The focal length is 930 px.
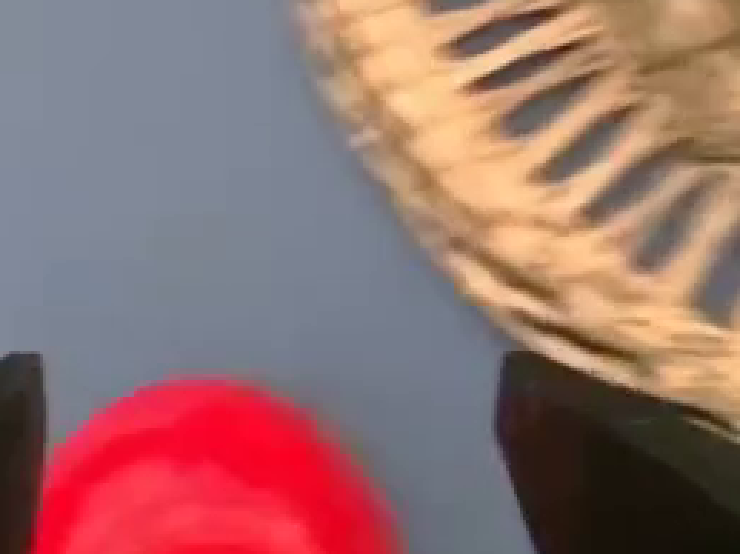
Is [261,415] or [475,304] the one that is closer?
[261,415]

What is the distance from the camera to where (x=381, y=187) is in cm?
23.5

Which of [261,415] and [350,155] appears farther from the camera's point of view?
[350,155]

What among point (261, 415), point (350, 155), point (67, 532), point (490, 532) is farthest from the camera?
point (350, 155)

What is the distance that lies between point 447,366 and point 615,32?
0.095 meters

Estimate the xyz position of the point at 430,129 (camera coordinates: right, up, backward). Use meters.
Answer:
(0.014, 0.037, -0.237)

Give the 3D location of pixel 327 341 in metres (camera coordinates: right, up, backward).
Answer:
(-0.011, -0.015, -0.225)

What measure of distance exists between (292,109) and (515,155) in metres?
0.057

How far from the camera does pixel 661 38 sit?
244 mm

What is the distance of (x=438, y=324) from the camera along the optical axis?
0.227m

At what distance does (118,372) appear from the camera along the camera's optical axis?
0.726ft

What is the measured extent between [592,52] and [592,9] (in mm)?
12

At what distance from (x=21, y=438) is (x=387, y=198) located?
15.5 centimetres

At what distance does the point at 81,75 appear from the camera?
24.3cm

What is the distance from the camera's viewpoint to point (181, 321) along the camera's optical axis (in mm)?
225

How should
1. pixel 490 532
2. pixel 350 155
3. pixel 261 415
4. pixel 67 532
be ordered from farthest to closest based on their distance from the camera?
pixel 350 155 > pixel 490 532 > pixel 261 415 > pixel 67 532

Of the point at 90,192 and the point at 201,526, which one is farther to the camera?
the point at 90,192

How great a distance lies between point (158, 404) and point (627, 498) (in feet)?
0.342

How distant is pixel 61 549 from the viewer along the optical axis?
14.8 cm

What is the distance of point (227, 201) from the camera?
0.767 feet

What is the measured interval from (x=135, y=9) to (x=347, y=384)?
11.9 cm

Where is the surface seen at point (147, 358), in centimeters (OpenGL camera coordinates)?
(-5.5, -2.0, -22.2)

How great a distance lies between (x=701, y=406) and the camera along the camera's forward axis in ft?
0.723
